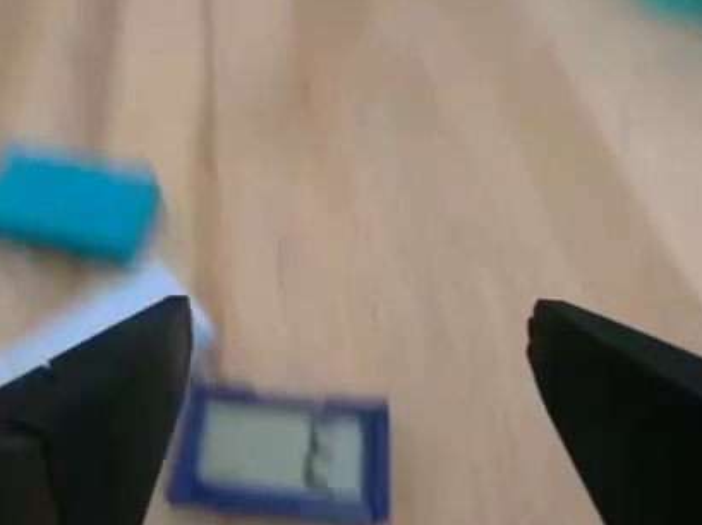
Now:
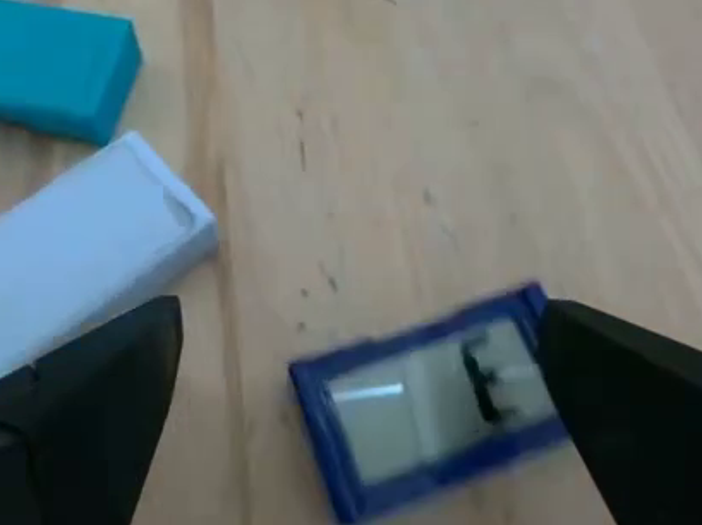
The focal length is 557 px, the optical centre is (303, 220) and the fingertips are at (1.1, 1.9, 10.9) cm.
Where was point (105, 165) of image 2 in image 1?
[135, 286]
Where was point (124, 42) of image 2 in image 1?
[152, 192]
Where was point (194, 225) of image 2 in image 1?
[197, 331]
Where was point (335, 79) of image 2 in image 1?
[307, 219]
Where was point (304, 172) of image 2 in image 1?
[281, 290]
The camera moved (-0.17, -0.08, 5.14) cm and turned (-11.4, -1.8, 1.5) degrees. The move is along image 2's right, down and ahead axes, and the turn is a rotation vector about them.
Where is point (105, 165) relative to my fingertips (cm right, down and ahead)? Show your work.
Match in image 1: (135, 286)
Lens distortion: small
With the camera's turn undone = (135, 286) rotated by (11.4, 1.8, -1.5) degrees = (155, 179)
Disparity in x = 155 - 105 = 50 px
Pixels from centre = 155 - 303 = -148 px
Depth = (focal length * move right - pixels from centre * move ahead) / disparity = (557 * (-0.17) - (-148) * 5.14) / 50 = (-94.69 - (-760.72)) / 50 = 666.03 / 50 = 13.3 cm
Right of the camera = (x - centre x) * depth / focal length = (105 - 303) * 13.3 / 557 = -4.7 cm
Down from the camera = (y - centre y) * depth / focal length = (165 - 220) * 13.3 / 557 = -1.3 cm
Offset = (right, down, depth) - fingertips = (-4.7, -1.3, 13.3) - (1.1, 1.9, 10.9) = (-5.8, -3.2, 2.4) cm
Between the fingers? no
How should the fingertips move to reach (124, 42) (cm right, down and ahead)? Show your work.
Match in image 1: (152, 192)
Lens distortion: small
With the camera's turn undone = (152, 192) rotated by (11.4, 1.8, -1.5) degrees = (164, 83)
Disparity in y = 83 - 42 = 41 px
Pixels from centre = 83 - 220 = -137 px
Depth = (focal length * move down - pixels from centre * move ahead) / disparity = (557 * (-0.08) - (-137) * 5.14) / 41 = (-44.56 - (-704.18)) / 41 = 659.62 / 41 = 16.1 cm
Right of the camera = (x - centre x) * depth / focal length = (124 - 303) * 16.1 / 557 = -5.2 cm
Down from the camera = (y - centre y) * depth / focal length = (42 - 220) * 16.1 / 557 = -5.1 cm
Offset = (right, down, depth) - fingertips = (-5.2, -5.1, 16.1) - (1.1, 1.9, 10.9) = (-6.3, -7.0, 5.2) cm
Between the fingers? no
